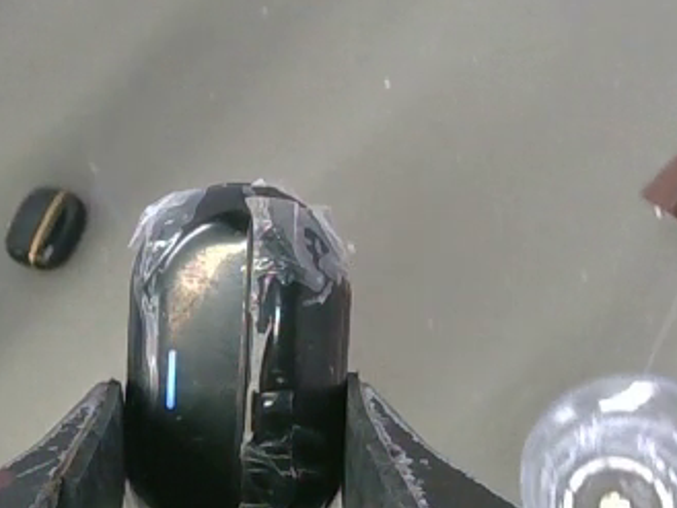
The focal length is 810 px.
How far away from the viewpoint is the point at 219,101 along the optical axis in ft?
1.694

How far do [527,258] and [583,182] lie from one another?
0.170ft

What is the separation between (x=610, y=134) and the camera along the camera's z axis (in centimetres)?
45.2

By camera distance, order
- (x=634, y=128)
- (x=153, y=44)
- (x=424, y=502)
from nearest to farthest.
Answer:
1. (x=424, y=502)
2. (x=634, y=128)
3. (x=153, y=44)

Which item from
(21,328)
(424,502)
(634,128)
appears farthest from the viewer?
(21,328)

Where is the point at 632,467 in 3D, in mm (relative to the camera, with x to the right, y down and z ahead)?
(134, 98, 378)

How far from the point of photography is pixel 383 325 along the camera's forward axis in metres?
0.436

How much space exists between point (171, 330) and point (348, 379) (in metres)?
0.034

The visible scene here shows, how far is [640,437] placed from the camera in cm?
38.0

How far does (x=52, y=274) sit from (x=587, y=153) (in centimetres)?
32.3

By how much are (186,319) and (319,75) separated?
397mm

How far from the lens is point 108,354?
0.464m

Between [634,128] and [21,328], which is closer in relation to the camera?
[634,128]

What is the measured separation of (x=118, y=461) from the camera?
12.7 cm

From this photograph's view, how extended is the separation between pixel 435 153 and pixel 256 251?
1.154 feet

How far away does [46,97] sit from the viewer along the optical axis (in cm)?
55.0

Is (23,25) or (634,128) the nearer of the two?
(634,128)

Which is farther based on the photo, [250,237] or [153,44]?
[153,44]

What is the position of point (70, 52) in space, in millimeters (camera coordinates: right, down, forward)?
(-190, -143, 561)

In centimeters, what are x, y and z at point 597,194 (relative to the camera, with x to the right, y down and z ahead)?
(13.5, -3.1, 44.0)

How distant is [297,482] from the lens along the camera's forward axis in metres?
0.095

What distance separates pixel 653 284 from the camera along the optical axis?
417 millimetres

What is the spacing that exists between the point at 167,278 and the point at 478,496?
0.064m
